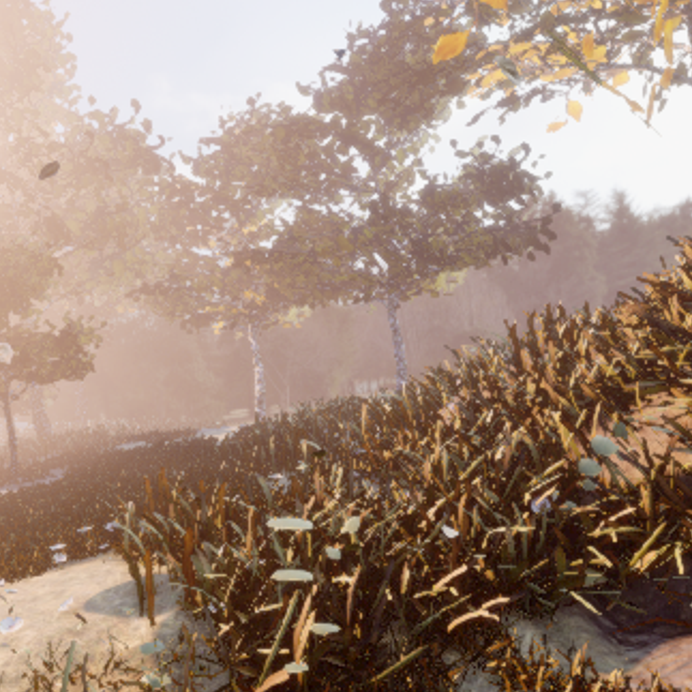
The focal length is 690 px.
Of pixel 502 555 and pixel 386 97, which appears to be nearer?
pixel 502 555

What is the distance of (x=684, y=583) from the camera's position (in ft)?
27.5

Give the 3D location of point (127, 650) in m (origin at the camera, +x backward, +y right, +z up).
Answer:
(-7.15, -2.44, -3.38)

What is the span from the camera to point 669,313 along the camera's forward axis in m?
11.3

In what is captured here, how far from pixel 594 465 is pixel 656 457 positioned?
765mm

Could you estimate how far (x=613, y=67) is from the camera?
29.5m

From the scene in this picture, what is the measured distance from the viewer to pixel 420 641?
22.2 feet

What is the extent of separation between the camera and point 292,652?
6639 mm

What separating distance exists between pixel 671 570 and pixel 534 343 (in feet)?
28.0

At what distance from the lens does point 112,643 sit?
686 centimetres

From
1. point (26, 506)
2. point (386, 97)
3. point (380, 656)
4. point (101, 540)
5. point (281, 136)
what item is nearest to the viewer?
point (380, 656)

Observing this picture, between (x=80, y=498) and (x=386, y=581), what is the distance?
1086 cm

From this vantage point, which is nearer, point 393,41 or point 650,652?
point 650,652

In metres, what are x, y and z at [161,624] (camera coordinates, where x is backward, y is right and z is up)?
(-7.46, -2.13, -3.19)

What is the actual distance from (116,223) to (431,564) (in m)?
31.1

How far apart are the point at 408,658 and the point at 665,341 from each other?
6.23 metres

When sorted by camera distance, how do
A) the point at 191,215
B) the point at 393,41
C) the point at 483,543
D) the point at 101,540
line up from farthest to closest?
the point at 191,215 → the point at 393,41 → the point at 101,540 → the point at 483,543

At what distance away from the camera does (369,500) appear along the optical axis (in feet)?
32.7

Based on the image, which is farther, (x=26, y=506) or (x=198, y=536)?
(x=26, y=506)

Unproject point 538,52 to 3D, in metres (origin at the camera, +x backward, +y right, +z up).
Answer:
(-28.88, 7.11, 11.32)

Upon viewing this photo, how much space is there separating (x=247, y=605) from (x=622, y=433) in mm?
4932

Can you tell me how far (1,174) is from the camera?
31582 mm

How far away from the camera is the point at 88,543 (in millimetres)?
10657
